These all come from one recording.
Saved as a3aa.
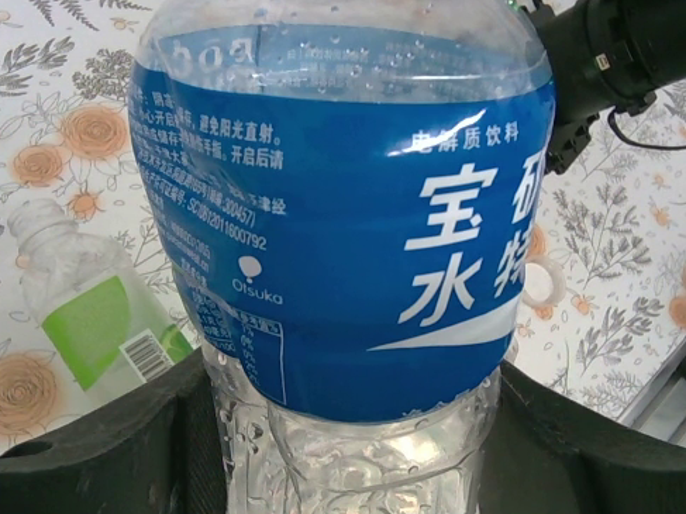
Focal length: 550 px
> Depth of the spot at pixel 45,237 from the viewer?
30.0 cm.
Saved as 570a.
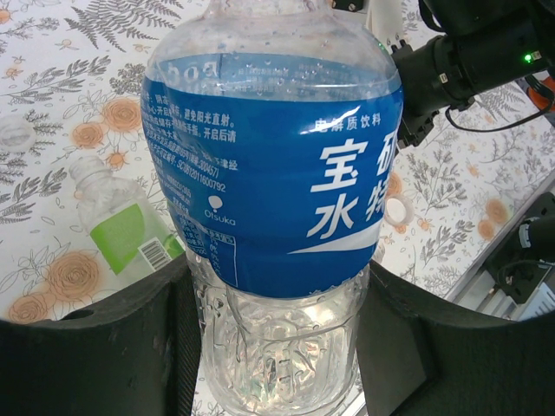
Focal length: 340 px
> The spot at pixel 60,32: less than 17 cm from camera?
Nope.
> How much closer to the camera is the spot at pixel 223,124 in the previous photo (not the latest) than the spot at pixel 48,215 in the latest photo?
24.4 cm.
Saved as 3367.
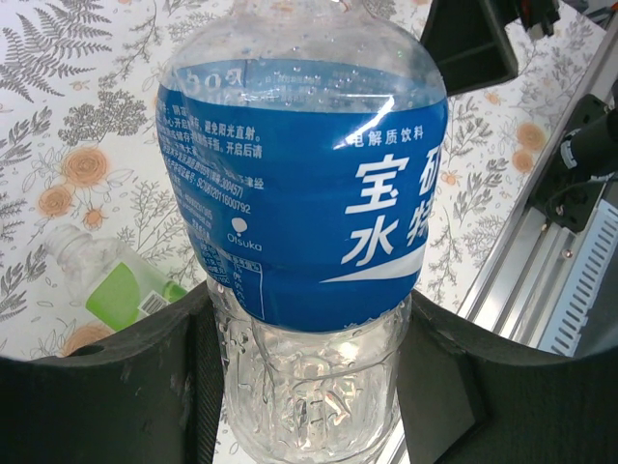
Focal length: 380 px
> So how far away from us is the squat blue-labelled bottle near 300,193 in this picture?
6.4 cm.
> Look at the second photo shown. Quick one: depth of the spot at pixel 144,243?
27.0 cm.
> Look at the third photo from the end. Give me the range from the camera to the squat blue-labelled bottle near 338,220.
6.4 cm.
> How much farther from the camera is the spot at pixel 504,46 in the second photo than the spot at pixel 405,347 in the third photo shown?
12.8 cm.
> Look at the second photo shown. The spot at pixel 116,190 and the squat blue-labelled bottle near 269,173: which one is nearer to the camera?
The squat blue-labelled bottle near 269,173.
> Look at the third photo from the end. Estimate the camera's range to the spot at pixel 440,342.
7.6 cm.
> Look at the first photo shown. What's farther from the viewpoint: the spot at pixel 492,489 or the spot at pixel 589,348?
The spot at pixel 589,348.
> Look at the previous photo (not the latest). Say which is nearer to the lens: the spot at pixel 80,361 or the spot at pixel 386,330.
The spot at pixel 80,361.
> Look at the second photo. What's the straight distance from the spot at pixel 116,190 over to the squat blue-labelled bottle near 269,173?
27.3 cm.
